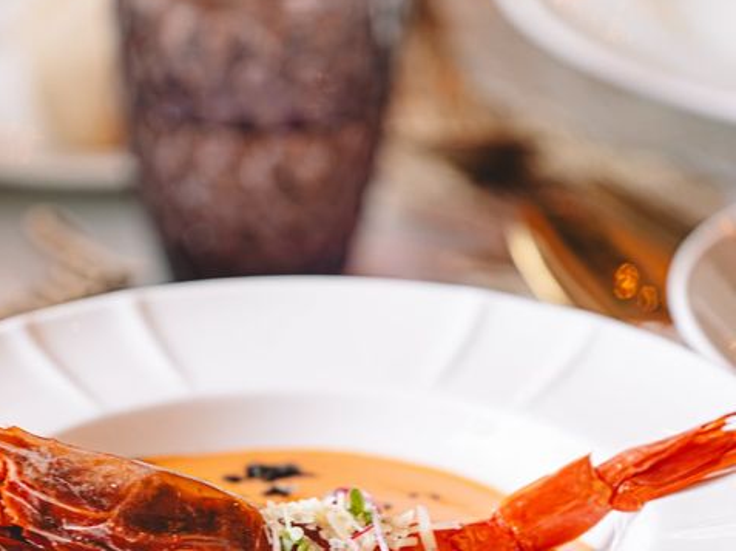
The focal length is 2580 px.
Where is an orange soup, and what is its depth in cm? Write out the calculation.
Position in the image: (338, 474)
Opposite edges: (147, 459), (502, 496)
Size in pixels = sqrt((502 - 147)^2 + (496 - 459)^2) = 357 px
Real size ≈ 8.1 cm
Depth = focal length * real size / size in pixels = 2580 * 8.1 / 357 = 58.5 cm
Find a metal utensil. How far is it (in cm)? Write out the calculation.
Position in the image: (551, 210)
Opposite edges: (422, 56), (668, 318)
Size in pixels = sqrt((668 - 422)^2 + (318 - 56)^2) = 359 px
Real size ≈ 10.0 cm
Depth = focal length * real size / size in pixels = 2580 * 10.0 / 359 = 71.9 cm
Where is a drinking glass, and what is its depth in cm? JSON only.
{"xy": [259, 65], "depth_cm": 71.7}
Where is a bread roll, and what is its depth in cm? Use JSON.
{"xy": [74, 42], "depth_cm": 78.5}
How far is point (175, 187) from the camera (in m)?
0.724
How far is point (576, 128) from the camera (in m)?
0.809
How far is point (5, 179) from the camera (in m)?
0.773
